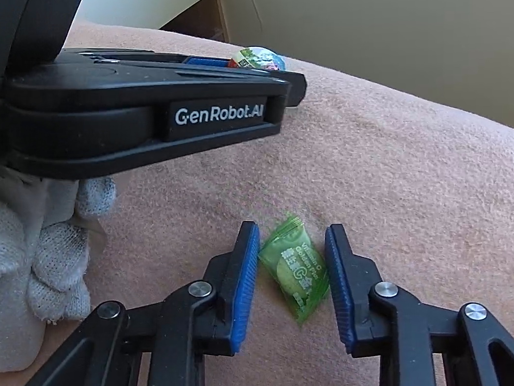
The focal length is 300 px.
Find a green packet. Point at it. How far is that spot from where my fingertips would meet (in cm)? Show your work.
Where the fingertips would meet: at (291, 239), depth ≈ 12.9 cm
Green packet: at (288, 254), depth ≈ 11.6 cm
Forward = object depth − fingertip depth = 11.6 − 12.9 = -1.3 cm
Right of the fingertips ≈ -0.1 cm
Down from the fingertips ≈ 0.3 cm
Straight-line distance = √(forward² + right² + down²) = √((-1.3)² + (-0.1)² + 0.3²) = 1.3 cm
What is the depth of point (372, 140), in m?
0.156
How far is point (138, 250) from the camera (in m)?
0.125
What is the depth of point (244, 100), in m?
0.081
